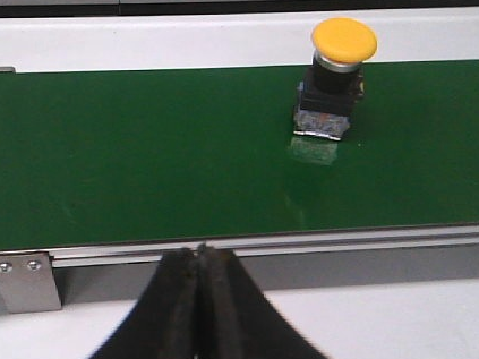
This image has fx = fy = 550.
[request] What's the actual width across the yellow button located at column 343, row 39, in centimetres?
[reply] Close to 3.9cm.
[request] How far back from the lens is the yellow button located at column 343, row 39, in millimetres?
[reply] About 343mm.
